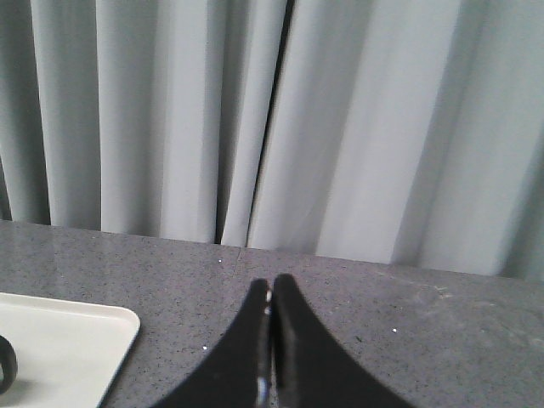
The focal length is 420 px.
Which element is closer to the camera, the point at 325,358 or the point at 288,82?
the point at 325,358

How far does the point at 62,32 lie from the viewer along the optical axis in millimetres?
603

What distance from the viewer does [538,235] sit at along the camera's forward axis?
27.15 inches

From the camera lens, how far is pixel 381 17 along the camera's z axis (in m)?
0.587

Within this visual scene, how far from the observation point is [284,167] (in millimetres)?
632

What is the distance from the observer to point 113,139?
0.634 meters

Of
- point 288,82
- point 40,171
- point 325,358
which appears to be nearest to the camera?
point 325,358

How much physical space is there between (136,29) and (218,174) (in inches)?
9.37

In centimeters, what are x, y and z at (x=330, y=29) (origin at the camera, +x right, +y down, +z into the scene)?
(8.4, -22.7, 58.0)

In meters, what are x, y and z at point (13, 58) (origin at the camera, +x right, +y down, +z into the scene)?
(-0.375, -0.199, 0.618)

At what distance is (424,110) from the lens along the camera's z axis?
0.594 meters

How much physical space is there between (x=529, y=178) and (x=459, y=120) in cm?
13.3

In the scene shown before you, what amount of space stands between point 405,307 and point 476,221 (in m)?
0.209

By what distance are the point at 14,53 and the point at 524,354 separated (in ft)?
2.614

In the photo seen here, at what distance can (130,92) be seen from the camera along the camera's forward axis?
0.622 m

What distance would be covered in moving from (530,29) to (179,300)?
59.2 cm

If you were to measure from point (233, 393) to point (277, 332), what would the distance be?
1.03 inches

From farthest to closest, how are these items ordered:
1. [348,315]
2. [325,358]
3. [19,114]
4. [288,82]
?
[19,114] > [288,82] > [348,315] > [325,358]

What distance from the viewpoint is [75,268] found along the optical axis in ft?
1.908

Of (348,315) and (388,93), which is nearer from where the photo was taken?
(348,315)

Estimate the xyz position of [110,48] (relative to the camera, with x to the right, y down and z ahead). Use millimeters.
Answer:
(-220, -202, 582)

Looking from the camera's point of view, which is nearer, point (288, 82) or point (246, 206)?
point (288, 82)

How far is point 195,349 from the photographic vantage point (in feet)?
1.512
